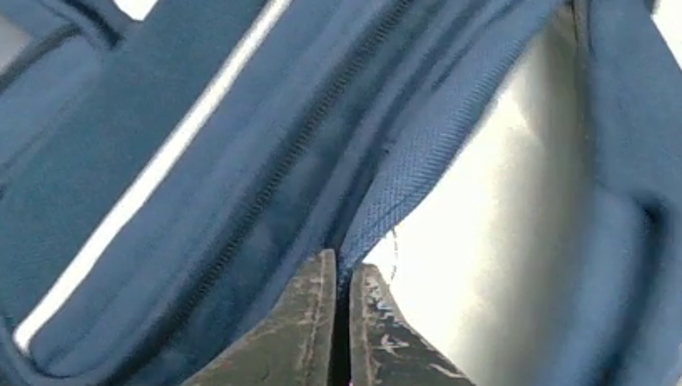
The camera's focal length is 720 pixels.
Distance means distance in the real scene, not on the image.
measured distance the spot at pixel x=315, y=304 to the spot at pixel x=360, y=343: 1.7 centimeters.
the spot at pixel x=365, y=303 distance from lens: 11.3 centimeters.
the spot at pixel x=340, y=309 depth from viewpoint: 11.7 centimeters.
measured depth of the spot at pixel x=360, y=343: 9.7 centimeters.
